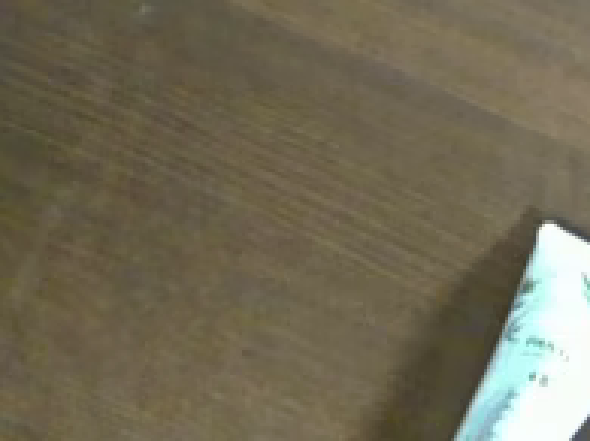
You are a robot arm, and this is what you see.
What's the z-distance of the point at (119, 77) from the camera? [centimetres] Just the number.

49.3

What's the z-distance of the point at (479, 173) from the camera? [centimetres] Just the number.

50.7

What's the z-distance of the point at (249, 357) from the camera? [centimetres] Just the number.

46.5

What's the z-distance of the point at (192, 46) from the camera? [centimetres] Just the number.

50.3

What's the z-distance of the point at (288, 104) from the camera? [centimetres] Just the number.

50.3

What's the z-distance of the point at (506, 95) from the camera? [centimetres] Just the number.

52.2

